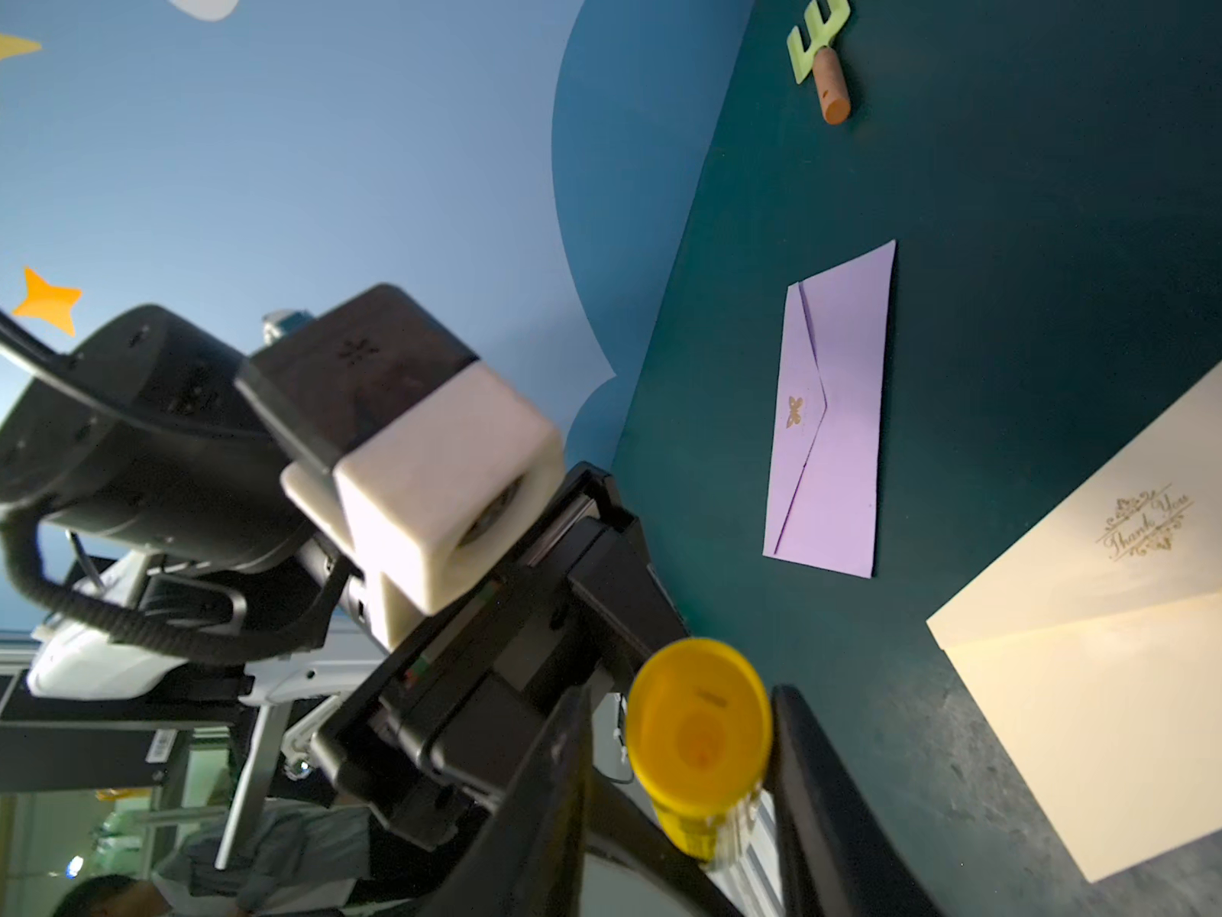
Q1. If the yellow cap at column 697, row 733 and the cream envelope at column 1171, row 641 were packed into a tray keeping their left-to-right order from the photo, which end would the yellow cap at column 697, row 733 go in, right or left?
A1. Left

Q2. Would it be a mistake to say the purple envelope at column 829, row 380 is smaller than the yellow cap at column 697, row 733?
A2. Yes

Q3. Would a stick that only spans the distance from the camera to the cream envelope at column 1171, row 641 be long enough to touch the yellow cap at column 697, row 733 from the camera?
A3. Yes

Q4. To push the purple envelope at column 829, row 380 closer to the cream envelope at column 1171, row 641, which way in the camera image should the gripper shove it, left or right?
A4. Right

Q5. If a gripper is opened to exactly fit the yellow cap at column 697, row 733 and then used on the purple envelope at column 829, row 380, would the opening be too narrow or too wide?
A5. Too narrow

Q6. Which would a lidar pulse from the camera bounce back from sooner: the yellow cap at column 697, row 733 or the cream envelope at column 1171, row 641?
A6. The yellow cap

